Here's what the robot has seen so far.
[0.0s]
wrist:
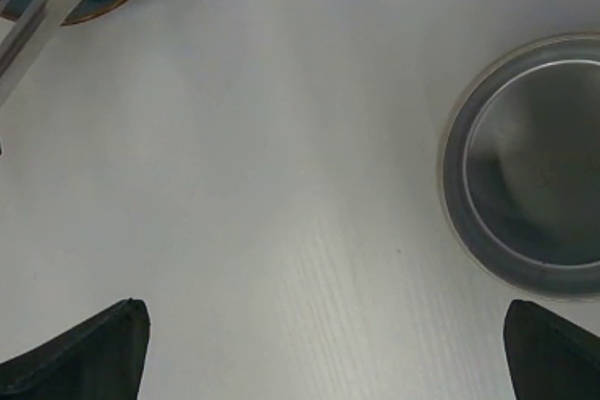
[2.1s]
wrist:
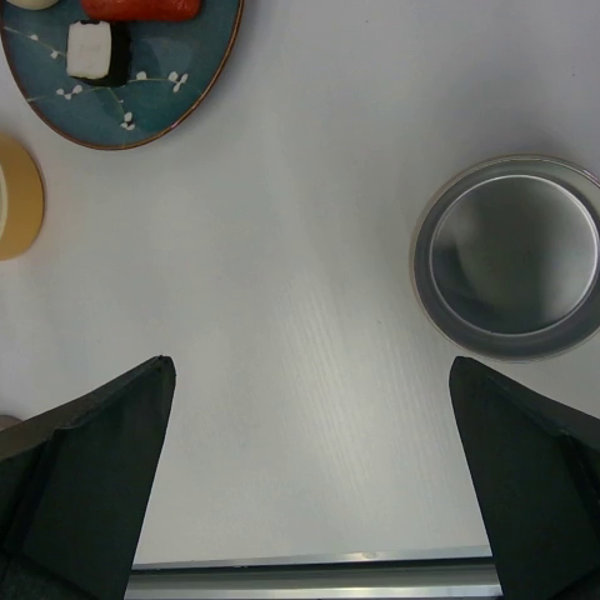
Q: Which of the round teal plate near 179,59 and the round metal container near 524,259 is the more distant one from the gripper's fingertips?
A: The round teal plate
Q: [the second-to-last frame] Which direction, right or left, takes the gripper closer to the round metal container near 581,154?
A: Right
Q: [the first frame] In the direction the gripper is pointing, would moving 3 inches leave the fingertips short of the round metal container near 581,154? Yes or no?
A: Yes
